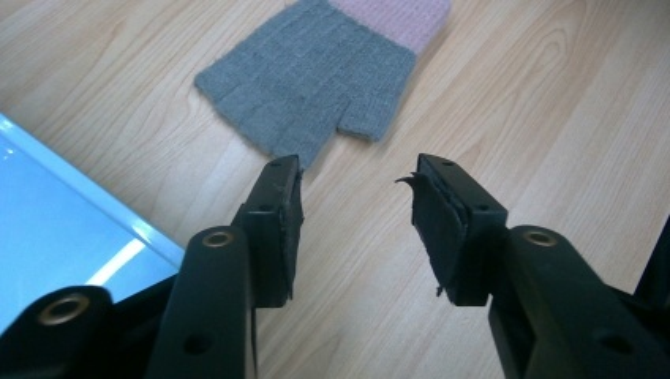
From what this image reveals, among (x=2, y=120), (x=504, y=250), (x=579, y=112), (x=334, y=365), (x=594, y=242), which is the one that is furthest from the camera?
(x=579, y=112)

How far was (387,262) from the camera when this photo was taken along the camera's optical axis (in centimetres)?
19.3

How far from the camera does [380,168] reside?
0.683ft

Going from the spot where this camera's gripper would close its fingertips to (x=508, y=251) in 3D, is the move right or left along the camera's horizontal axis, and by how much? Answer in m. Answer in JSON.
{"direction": "right", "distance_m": 0.028}

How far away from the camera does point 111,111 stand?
0.676 ft

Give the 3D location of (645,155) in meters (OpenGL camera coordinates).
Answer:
(0.205, 0.023, -0.225)

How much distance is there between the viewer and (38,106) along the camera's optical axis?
204mm

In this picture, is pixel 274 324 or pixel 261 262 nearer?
pixel 261 262

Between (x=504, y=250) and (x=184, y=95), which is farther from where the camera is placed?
(x=184, y=95)

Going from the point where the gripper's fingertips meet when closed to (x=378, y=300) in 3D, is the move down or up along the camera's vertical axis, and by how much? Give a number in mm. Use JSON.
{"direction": "down", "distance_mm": 53}

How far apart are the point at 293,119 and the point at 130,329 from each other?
15.4cm

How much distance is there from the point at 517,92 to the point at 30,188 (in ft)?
0.99

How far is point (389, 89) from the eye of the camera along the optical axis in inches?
8.20

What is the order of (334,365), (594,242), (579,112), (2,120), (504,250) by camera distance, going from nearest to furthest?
1. (504,250)
2. (2,120)
3. (334,365)
4. (594,242)
5. (579,112)

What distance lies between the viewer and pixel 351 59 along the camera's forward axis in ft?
0.71

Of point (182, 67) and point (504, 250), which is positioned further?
point (182, 67)

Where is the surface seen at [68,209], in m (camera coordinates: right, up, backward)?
(-0.146, -0.011, -0.187)

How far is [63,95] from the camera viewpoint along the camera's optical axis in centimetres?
20.7

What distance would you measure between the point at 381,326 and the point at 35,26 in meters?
0.28

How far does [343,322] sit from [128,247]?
0.12 metres

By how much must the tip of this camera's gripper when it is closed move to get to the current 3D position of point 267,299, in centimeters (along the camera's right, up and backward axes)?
(-2.6, -2.0, 2.8)

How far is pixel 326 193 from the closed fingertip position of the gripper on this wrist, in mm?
89

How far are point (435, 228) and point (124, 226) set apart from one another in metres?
0.10

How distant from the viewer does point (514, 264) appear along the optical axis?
0.07 m

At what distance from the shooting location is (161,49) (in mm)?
220

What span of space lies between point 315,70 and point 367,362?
6.70 inches

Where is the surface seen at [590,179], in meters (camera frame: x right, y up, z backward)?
(0.163, 0.007, -0.217)
